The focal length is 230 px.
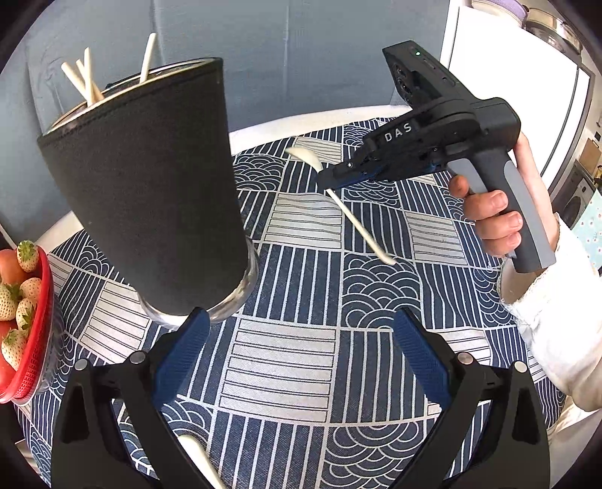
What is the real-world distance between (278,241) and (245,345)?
0.10 meters

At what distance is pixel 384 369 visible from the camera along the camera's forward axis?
14.4 cm

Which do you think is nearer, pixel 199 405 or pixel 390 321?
pixel 199 405

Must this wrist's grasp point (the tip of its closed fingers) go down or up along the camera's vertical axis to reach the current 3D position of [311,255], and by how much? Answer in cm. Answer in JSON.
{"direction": "up", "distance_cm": 2.5}

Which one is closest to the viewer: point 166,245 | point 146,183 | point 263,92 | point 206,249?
point 146,183

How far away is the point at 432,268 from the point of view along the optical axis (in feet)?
0.67

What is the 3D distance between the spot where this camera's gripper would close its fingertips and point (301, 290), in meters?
0.05

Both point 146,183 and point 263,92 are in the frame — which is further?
point 263,92

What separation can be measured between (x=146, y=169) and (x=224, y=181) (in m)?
0.05

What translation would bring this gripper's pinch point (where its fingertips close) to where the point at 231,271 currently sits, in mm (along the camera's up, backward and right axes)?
(16, -28, -48)

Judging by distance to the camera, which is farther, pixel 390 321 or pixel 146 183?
pixel 390 321

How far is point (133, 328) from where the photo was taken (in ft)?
0.49

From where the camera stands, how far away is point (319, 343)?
0.16 metres

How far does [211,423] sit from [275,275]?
0.426ft

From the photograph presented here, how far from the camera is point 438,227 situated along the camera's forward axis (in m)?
0.24

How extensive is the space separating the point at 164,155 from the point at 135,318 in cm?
15.4

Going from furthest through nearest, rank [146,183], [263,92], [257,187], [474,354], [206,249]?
[263,92] → [257,187] → [474,354] → [206,249] → [146,183]

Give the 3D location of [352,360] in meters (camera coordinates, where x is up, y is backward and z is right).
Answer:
(-0.083, -0.149, 0.038)

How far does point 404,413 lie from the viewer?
121mm

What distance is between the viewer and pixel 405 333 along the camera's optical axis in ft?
0.31

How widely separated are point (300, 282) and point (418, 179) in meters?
0.25

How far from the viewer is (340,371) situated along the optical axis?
14.4 centimetres

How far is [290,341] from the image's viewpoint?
157 millimetres

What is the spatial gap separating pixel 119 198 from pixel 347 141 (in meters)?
0.36

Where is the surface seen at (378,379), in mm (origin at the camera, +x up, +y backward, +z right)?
(-97, -139, 57)

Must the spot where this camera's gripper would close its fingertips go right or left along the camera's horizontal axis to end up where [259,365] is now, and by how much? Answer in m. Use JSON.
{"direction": "left", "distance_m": 0.028}

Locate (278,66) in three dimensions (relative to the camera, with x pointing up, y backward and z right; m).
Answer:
(0.294, -0.299, -0.035)
